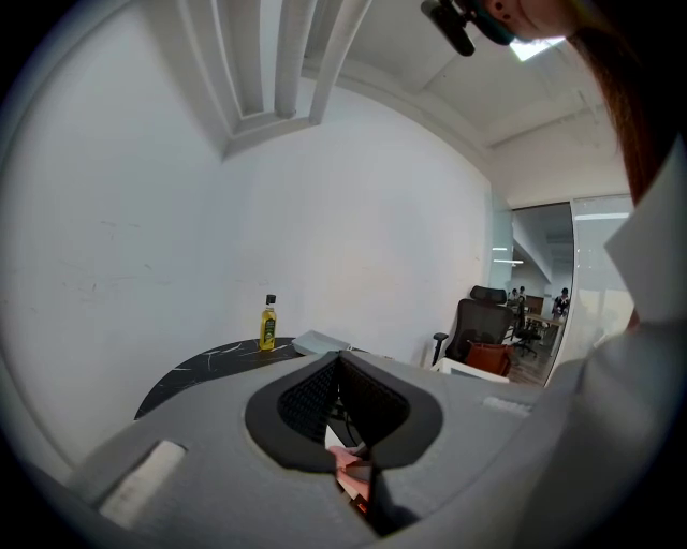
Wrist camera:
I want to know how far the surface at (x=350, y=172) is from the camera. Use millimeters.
990 mm
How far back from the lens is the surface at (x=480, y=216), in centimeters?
146.9 cm
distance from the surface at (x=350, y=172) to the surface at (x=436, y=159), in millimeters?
967 mm
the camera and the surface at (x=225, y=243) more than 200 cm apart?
no
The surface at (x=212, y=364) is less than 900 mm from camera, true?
yes
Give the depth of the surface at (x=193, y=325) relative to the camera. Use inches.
29.6 in
